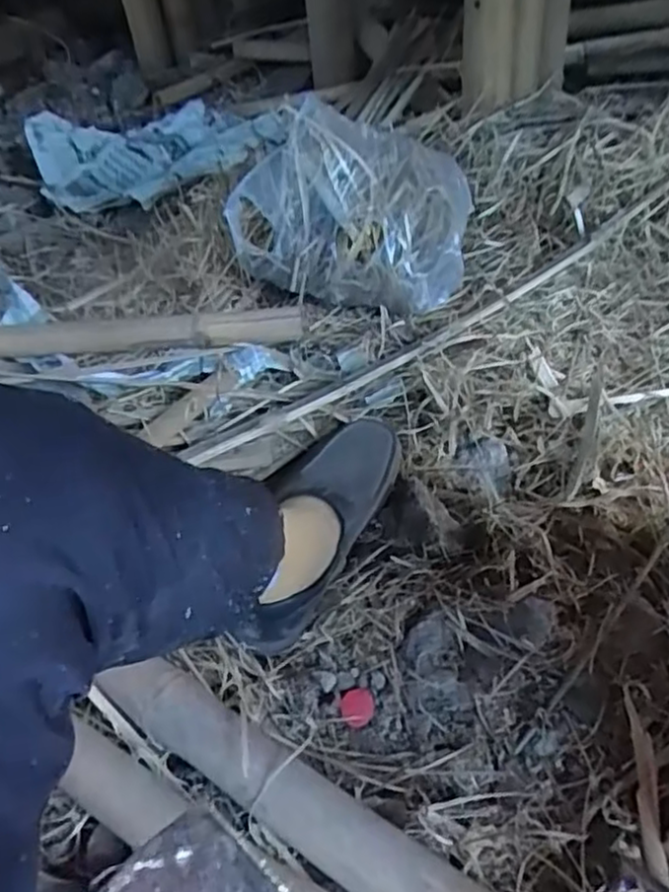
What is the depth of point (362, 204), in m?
0.825
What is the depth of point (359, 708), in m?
0.624
